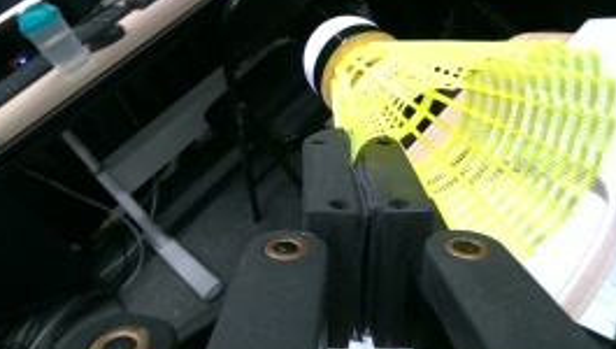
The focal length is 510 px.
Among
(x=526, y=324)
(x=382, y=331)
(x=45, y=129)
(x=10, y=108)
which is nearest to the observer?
(x=526, y=324)

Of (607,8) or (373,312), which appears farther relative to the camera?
(607,8)

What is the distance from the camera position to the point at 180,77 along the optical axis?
6.253 feet

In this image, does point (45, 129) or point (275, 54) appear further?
point (275, 54)

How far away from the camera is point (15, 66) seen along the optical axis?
4.761ft

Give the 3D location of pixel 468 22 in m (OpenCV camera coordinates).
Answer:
(0.483, -0.459, 1.509)

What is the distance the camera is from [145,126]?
1741 millimetres

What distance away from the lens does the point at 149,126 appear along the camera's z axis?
1.727 m

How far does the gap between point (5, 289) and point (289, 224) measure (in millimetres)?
948

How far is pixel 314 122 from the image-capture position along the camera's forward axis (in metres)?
1.242

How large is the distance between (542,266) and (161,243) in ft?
5.011

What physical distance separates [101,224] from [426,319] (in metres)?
1.975

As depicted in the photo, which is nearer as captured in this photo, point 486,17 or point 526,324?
point 526,324

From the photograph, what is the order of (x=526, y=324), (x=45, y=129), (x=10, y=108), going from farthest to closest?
(x=10, y=108) > (x=45, y=129) > (x=526, y=324)

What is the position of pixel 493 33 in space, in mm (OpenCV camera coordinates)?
(552, -418, 1485)

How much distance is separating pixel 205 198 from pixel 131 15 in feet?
2.608

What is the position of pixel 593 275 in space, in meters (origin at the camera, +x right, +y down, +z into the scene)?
(0.093, 0.033, 0.163)

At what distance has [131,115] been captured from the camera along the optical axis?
176.0cm

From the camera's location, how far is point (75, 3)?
1.764m

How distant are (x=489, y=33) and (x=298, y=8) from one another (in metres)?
0.617

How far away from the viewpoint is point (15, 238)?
1.527 metres

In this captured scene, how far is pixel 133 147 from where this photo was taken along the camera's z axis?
1688mm

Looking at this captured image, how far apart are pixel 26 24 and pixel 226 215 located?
0.912m
